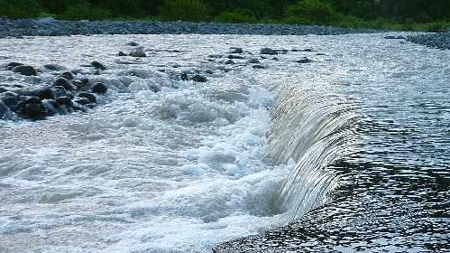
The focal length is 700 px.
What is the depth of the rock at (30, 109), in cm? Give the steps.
Endpoints: (17, 107), (46, 107)
Actual size ≈ 37.0 cm
Size in pixels = 46 - 17 = 29 px
Depth = focal length × actual size / size in pixels = 700 × 37.0 / 29 = 893.1 cm
